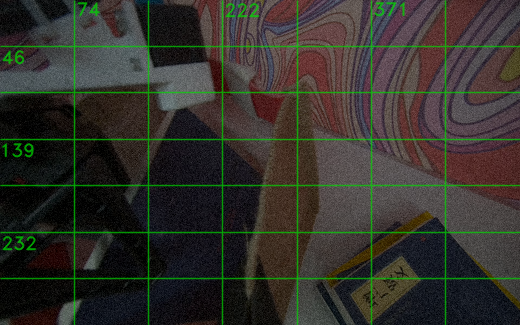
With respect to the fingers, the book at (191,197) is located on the left.
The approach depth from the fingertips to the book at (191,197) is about 3.1 inches.
